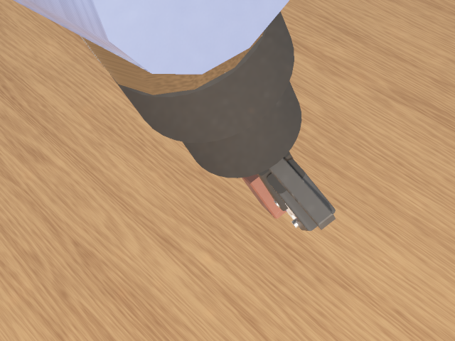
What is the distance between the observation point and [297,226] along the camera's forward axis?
0.404 meters

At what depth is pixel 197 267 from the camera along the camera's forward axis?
0.596 m

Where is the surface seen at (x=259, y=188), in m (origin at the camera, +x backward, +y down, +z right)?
(-0.432, 0.009, 0.017)

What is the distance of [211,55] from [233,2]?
0.057 feet

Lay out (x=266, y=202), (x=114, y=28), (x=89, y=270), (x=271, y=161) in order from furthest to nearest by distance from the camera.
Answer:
(x=89, y=270), (x=266, y=202), (x=271, y=161), (x=114, y=28)

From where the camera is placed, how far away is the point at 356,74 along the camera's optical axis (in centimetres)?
79.1

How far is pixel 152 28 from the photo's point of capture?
0.783 feet

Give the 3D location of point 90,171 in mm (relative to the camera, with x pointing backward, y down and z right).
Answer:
(-689, 1, -111)

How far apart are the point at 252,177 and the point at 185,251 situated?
18.8 centimetres

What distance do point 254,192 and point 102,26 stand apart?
232 mm

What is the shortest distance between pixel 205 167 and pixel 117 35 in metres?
0.163

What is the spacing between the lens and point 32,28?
88.8cm

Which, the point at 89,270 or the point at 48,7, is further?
the point at 89,270

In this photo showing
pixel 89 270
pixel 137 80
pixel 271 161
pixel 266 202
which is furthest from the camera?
pixel 89 270

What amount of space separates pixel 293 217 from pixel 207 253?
187 mm

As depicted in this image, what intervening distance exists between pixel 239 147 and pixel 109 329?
0.238m

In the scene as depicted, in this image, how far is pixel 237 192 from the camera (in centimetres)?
66.0

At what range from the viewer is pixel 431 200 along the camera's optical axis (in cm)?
64.3

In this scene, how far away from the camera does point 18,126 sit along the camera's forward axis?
29.28 inches

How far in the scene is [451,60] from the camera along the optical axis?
805 millimetres

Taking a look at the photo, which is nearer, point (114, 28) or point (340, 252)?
point (114, 28)

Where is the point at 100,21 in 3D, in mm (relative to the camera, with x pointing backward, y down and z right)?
(-224, -40, -34)

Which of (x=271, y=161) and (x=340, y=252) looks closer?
(x=271, y=161)
